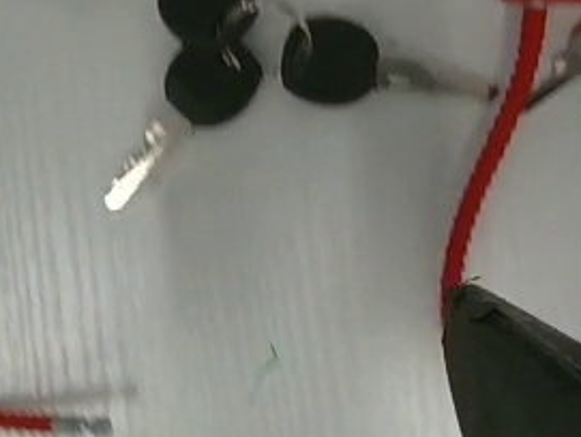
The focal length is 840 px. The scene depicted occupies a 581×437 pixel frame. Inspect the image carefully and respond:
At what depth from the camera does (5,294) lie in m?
0.222

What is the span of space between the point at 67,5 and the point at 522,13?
11.5 cm

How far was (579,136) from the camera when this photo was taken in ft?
0.705

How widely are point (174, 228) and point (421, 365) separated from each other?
0.074 meters

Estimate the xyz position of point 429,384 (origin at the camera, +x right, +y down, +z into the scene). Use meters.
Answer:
(0.036, 0.043, 0.223)

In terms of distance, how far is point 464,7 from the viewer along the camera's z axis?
211 millimetres

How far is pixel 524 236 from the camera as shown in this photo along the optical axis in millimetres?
218

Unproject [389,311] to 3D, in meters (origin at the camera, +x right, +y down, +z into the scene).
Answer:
(0.025, 0.024, 0.221)

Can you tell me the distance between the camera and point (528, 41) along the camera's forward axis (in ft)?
0.668

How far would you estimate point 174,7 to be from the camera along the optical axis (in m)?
0.203

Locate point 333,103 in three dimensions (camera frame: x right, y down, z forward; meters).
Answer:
(0.010, -0.029, 0.211)

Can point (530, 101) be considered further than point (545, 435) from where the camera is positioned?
Yes

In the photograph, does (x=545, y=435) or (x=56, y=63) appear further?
(x=56, y=63)

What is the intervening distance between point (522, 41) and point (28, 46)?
4.89 inches

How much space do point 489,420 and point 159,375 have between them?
0.115 meters

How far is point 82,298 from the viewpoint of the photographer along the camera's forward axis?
0.222 metres

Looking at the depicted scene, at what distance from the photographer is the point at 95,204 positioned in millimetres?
219

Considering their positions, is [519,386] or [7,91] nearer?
[519,386]

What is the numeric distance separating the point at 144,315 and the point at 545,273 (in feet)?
0.342

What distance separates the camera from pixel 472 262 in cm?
21.9

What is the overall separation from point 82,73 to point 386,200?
0.281ft
